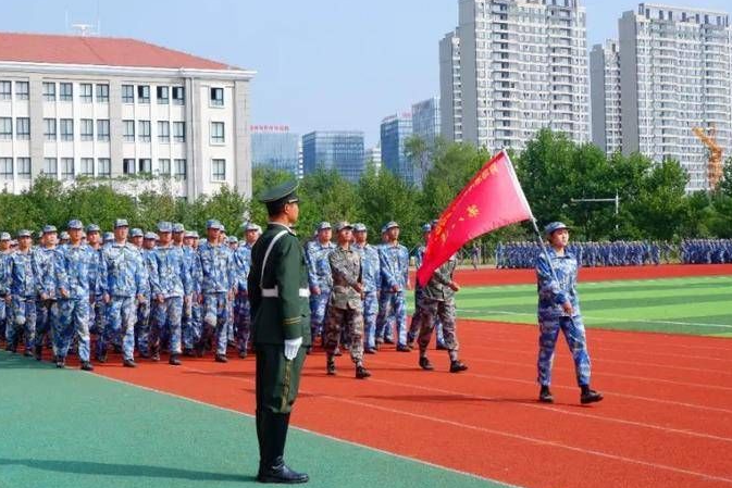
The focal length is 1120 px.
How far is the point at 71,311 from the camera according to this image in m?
15.3

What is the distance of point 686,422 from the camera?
30.5ft

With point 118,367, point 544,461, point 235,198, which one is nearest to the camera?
point 544,461

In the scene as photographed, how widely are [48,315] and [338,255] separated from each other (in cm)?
526

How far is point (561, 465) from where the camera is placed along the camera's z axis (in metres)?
7.52

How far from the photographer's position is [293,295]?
7133 millimetres

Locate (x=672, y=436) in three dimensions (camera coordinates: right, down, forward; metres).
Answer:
(2.37, 1.49, 8.62)

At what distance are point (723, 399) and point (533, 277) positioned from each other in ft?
106

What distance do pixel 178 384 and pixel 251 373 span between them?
1.31 m

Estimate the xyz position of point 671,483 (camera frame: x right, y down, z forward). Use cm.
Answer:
(190, 149, 693)

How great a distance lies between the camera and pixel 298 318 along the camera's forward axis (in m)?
7.12

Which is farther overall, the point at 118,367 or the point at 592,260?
the point at 592,260

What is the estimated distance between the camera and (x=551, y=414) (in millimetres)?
9848

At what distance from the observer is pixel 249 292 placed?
7452 mm

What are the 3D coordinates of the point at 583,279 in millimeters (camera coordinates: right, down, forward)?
(8184, 1351, 42052)

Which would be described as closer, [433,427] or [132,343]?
[433,427]

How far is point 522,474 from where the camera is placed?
285 inches

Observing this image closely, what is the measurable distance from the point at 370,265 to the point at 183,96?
6142cm

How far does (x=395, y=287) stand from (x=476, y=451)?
27.5 feet

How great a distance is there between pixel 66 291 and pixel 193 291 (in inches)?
72.6

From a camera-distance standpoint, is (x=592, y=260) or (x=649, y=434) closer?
(x=649, y=434)

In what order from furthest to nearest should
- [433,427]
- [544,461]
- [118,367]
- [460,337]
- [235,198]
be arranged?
1. [235,198]
2. [460,337]
3. [118,367]
4. [433,427]
5. [544,461]

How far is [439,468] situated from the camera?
24.3 feet
